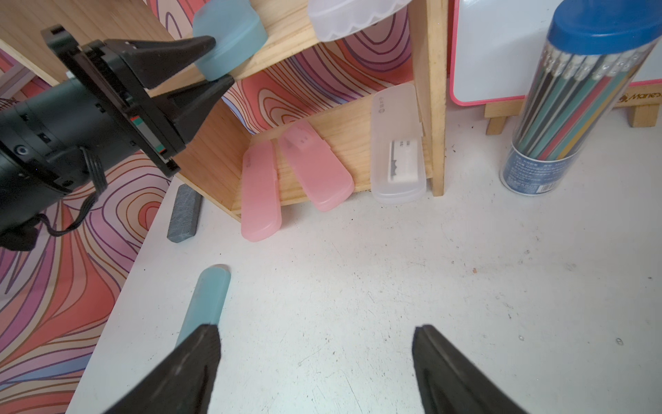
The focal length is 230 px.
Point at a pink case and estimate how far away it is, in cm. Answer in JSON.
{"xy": [322, 176], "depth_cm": 39.0}
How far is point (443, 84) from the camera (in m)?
0.225
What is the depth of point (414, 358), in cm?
9.1
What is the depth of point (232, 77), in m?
0.243
